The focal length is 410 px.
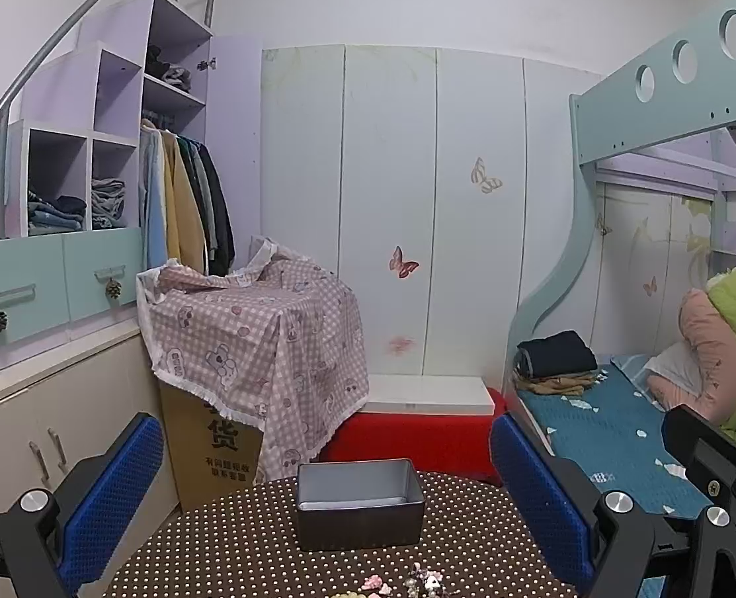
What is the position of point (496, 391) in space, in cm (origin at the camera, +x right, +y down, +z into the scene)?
(59.8, 42.2, 178.9)

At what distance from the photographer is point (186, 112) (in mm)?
1602

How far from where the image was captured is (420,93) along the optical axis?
1.616 meters

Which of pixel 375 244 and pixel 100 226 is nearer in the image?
pixel 100 226

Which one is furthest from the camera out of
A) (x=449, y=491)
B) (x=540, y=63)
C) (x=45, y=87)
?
(x=540, y=63)

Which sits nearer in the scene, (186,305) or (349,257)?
(186,305)

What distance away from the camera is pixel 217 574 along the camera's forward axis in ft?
1.157

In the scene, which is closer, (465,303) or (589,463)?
(589,463)

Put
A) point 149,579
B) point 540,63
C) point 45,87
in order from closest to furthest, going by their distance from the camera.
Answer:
point 149,579
point 45,87
point 540,63

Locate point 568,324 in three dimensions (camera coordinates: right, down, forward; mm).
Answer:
(922, 114, 1719)

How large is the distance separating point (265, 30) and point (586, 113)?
4.927ft

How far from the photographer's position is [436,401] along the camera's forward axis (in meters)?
1.550

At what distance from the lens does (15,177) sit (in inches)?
26.76

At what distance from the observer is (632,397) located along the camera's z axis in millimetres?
1397

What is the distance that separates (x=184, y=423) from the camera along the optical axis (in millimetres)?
1161

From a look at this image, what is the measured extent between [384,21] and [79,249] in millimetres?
1583

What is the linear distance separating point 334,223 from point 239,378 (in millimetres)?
915

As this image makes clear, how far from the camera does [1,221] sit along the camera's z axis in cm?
66.8

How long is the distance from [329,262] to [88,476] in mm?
1720

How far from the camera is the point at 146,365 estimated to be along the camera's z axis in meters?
1.100

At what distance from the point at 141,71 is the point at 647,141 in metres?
1.681

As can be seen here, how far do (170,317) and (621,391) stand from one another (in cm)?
170.8

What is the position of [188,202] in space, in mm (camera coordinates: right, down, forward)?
(-638, -351, 1338)
